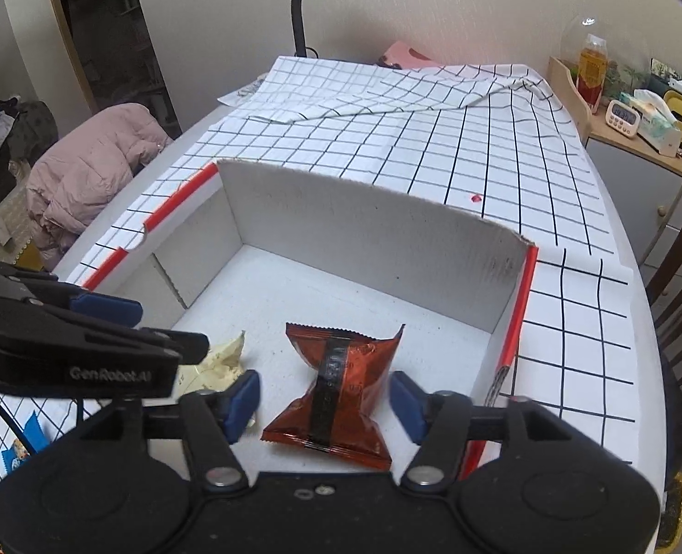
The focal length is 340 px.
The distance between the lens and the spot at pixel (611, 316) is 10.7 in.
Between the spot at pixel (62, 117) and the spot at pixel (536, 370), the one more in the foreground is the spot at pixel (536, 370).
The spot at pixel (323, 143) has a depth from the camera of 20.3 in.
Measured point to point, the spot at pixel (611, 316) and the spot at pixel (475, 283) are 7.2 in apart.
When the spot at pixel (433, 223) and the spot at pixel (416, 309) are compared by camera distance, the farther is the spot at pixel (416, 309).
Relative to the camera, the spot at pixel (475, 283) sits at a depth of 9.8 in.
